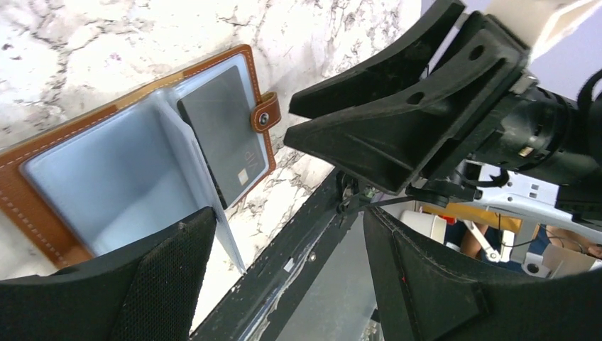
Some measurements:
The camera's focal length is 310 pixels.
[request] How far is the brown cover seen at (25, 209) from my fingertips, in m? Format: JSON
[reply] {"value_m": 0.108}
[request] For alignment with the pale grey VIP card seen at (214, 109), is a rightward move of the end effector required? Format: JSON
[reply] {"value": false}
[request] How much approach distance remains between the fingertips and the pale grey VIP card seen at (214, 109), in m? Format: JSON
[reply] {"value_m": 0.070}
